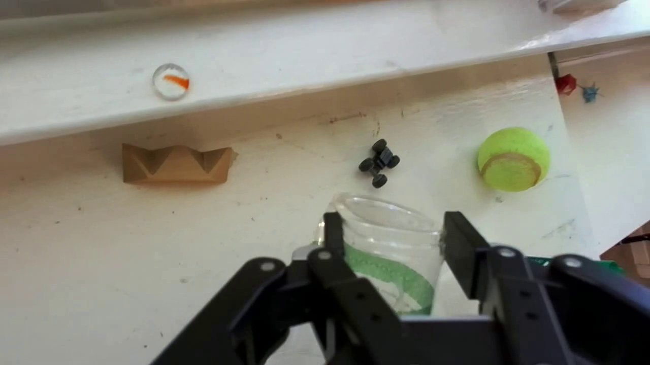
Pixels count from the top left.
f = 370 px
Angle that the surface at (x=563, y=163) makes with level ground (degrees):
0
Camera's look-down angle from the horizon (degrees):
63
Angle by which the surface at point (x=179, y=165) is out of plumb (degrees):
86
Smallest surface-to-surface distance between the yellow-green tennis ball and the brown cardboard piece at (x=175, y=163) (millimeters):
236
